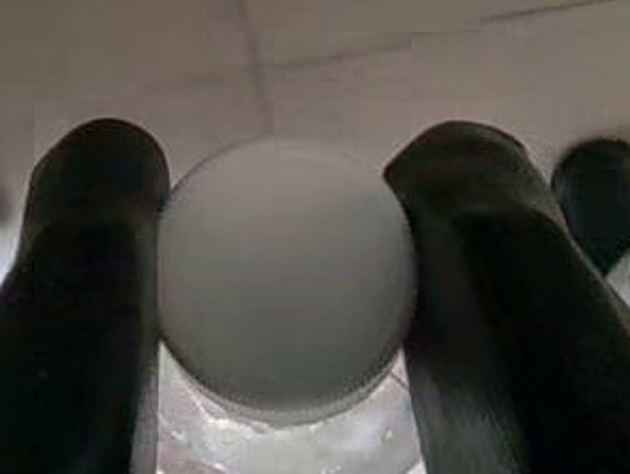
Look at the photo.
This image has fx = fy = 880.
(1) What distance is the point at [296, 230] from the camera at?
Solution: 86 mm.
(2) Which is closer to where the photo was taken from, the point at [52, 97] or the point at [431, 256]?
Solution: The point at [431, 256].
(3) Judge whether the point at [564, 110] lies more than 340 mm away from the camera.
Solution: Yep.
(4) How distant is the point at [296, 230] from the point at [52, 97]?
Solution: 577 mm.
(5) Does the gap between the lens and the point at [386, 331] exceed 39 mm?
Solution: Yep.
(6) How far away from the viewer does the point at [172, 369] sit?
Solution: 90 mm.
